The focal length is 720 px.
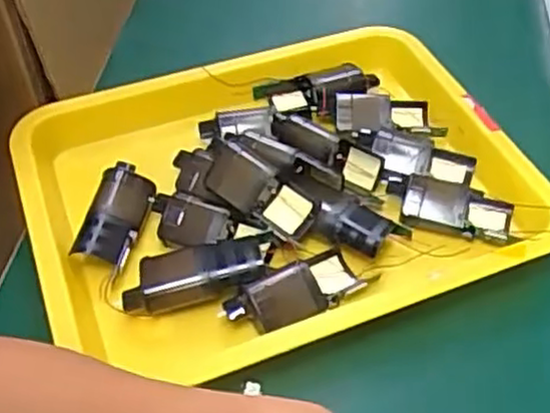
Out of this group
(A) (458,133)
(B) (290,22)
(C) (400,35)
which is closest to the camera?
(A) (458,133)

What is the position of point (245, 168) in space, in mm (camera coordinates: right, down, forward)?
(-19, -25, 478)

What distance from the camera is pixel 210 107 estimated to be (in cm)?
57.9

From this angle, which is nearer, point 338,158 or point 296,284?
point 296,284

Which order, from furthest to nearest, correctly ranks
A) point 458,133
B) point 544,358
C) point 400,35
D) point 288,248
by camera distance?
point 400,35 > point 458,133 > point 288,248 > point 544,358

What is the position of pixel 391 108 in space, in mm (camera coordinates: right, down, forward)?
(92, -77, 563)

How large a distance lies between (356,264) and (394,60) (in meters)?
0.198

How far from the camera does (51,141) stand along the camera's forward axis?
548mm

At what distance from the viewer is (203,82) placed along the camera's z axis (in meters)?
0.571

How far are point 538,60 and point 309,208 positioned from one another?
347mm

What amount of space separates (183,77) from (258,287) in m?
0.208

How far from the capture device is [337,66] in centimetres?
58.6

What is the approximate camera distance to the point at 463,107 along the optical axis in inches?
21.33

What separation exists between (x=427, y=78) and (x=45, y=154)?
302 mm

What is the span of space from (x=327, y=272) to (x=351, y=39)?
0.755ft

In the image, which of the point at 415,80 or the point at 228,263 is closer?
the point at 228,263

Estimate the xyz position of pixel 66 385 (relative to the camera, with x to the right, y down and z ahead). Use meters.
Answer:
(-0.081, 0.070, 0.283)

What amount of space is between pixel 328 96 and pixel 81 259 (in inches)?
8.96

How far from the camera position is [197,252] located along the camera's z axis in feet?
1.500

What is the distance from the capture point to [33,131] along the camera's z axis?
1.763ft

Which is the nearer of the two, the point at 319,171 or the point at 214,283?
the point at 214,283

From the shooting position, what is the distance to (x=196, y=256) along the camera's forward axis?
0.453 meters

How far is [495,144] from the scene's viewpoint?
51.6cm
